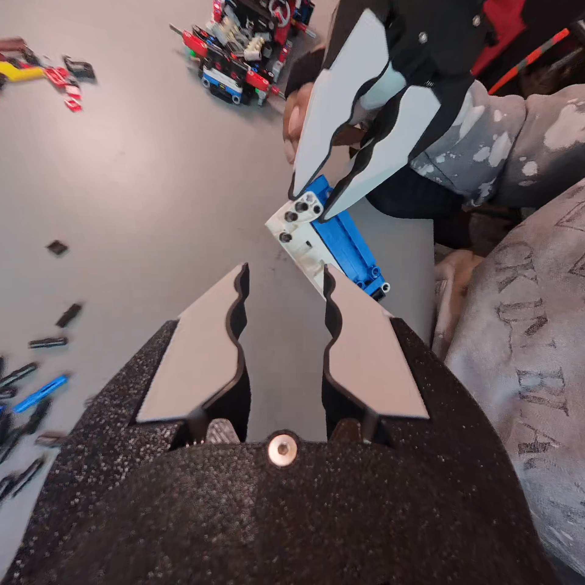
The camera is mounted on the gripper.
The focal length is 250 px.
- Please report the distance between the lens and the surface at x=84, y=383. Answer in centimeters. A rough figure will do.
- Approximately 15 cm.
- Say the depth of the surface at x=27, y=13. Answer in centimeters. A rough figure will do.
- Its depth is about 21 cm.
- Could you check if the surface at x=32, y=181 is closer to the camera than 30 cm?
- yep
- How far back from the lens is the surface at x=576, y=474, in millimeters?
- Estimated at 157 mm.
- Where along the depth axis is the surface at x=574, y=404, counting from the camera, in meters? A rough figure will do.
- I'd estimate 0.17 m.
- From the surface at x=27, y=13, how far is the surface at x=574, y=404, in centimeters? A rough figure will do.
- Looks like 53 cm.
